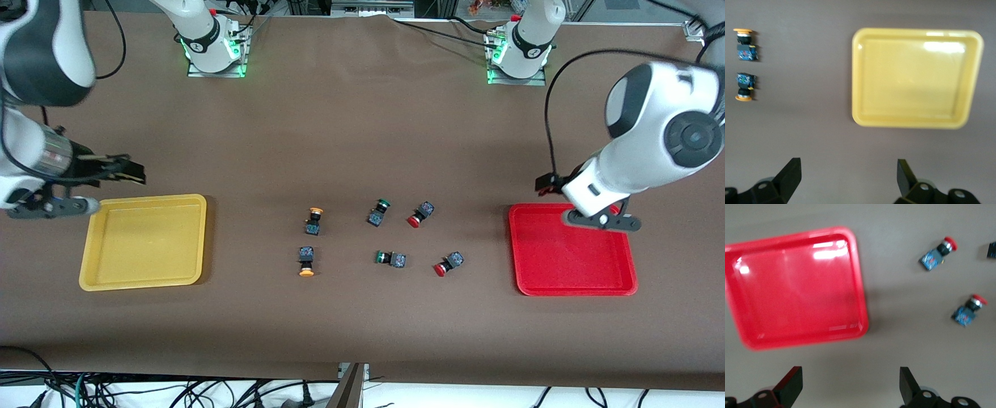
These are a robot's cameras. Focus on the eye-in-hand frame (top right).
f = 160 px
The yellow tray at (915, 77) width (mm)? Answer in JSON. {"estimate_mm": 344}
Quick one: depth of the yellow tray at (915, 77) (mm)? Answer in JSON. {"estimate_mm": 470}
